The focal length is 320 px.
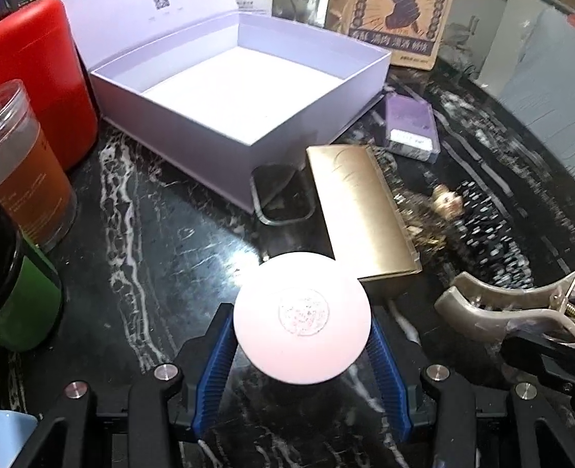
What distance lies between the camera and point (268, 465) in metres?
0.126

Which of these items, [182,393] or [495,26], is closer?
[182,393]

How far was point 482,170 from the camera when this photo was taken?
26.5cm

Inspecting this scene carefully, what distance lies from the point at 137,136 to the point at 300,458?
27.7cm

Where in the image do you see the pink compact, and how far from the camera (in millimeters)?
(303, 325), 105 millimeters

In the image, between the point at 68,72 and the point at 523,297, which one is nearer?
the point at 523,297

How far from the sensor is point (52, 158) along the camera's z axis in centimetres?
17.5

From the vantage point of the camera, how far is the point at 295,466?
127 millimetres

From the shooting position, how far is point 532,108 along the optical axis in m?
0.642

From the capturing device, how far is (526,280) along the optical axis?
0.164 meters

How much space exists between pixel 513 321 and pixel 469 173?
194 millimetres

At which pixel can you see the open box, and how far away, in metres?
[239,94], 0.302 metres

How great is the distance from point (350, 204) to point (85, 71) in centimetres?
28.9

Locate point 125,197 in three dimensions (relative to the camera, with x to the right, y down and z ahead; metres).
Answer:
(-0.126, -0.028, 0.220)

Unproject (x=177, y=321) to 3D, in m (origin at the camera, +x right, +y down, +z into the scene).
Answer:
(-0.064, 0.051, 0.170)

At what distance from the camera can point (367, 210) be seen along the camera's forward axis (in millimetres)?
175

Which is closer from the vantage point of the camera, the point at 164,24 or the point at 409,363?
the point at 409,363

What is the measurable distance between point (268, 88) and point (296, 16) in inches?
9.51

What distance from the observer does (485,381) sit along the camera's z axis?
15.1cm

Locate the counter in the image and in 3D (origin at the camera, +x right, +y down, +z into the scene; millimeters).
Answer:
[147,243], at (-95, 6, 198)
